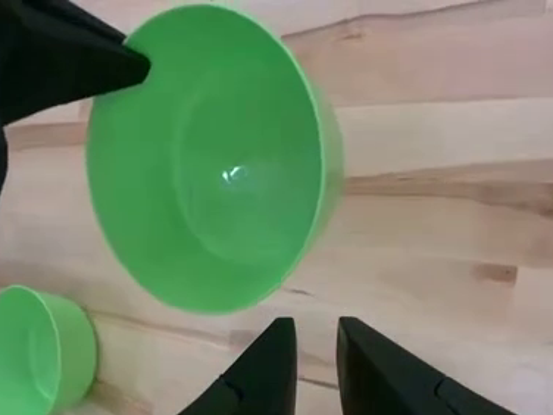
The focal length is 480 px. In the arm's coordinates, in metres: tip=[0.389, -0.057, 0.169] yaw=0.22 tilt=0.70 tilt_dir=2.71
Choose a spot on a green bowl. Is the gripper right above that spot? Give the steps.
Green bowl: at (37, 350)
Going straight down, the gripper lands at: (483, 307)
Offset right in the image ≈ -0.376 m
Offset up in the image ≈ -0.049 m
Image right, in the arm's axes = (cos(yaw), sin(yaw)) = (cos(0.22), sin(0.22)) = (0.976, 0.218)
Image up, in the arm's axes = (-sin(yaw), cos(yaw)) = (-0.218, 0.976)
Move = offset right × image right + offset up × image up = -0.376 × (0.976, 0.218) + (-0.049) × (-0.218, 0.976) = (-0.356, -0.130) m
Goal = tip + move = (0.389, -0.057) + (-0.356, -0.130) = (0.033, -0.187) m
Distance to move = √((-0.356)² + (-0.130)²) = 0.379 m
Lined up (within 0.02 m)? 0.379 ≥ 0.02, so no
